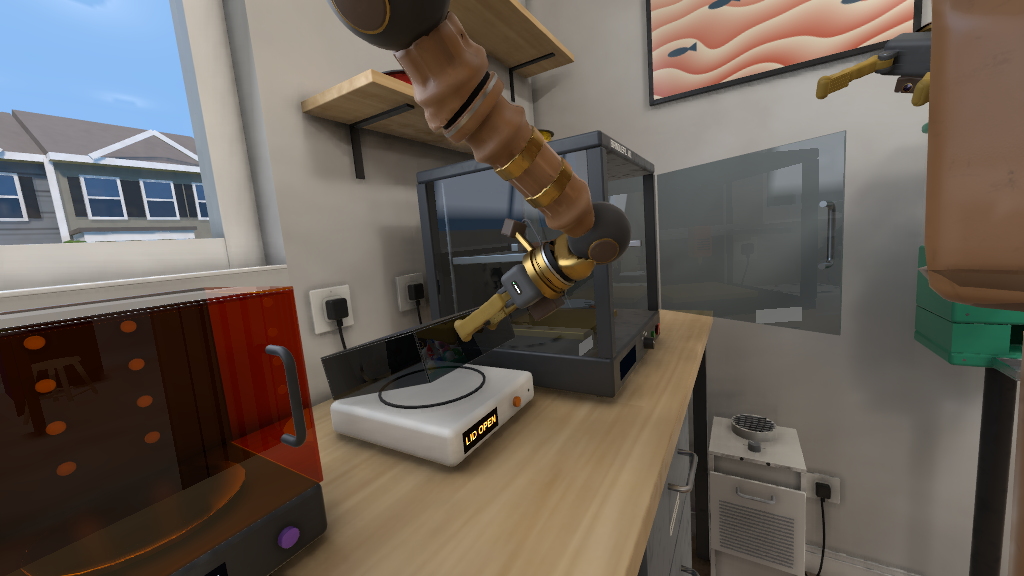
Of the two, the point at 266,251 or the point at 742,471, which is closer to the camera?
the point at 266,251

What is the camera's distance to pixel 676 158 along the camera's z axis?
1.23m

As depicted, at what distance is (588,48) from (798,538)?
1.61 metres

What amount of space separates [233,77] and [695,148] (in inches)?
47.60

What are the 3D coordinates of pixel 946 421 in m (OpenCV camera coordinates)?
(1.154, 0.355, 0.997)

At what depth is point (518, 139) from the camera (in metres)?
0.34

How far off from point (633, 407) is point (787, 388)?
0.90 m

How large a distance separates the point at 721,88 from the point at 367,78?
105.3cm

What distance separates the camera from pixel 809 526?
3.924ft

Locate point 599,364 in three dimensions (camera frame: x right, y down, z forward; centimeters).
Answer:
(14.1, 12.3, 60.5)

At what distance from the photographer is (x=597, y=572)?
307 mm

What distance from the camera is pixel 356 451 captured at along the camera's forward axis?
525mm

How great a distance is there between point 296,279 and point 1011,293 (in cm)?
82.3

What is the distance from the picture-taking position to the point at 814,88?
1.03 metres

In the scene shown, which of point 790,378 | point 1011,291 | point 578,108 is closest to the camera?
point 1011,291

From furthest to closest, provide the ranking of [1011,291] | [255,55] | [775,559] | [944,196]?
[775,559] > [255,55] > [944,196] > [1011,291]

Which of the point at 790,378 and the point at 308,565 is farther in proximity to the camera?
the point at 790,378

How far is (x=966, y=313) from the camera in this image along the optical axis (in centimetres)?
75.6

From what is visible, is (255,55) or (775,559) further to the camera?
(775,559)

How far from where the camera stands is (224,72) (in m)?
0.65

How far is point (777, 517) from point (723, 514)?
12.9 cm

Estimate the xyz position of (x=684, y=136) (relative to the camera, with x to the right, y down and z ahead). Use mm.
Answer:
(557, -490, 1212)

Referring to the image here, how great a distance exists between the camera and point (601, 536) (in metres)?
0.34
